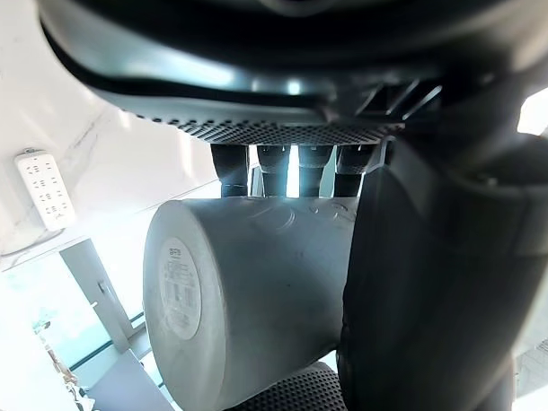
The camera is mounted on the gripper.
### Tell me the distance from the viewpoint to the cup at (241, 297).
7.2cm

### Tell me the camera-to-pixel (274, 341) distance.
7.4cm

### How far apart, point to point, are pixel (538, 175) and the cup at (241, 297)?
6.7cm

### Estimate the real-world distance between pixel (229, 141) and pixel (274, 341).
6.2cm

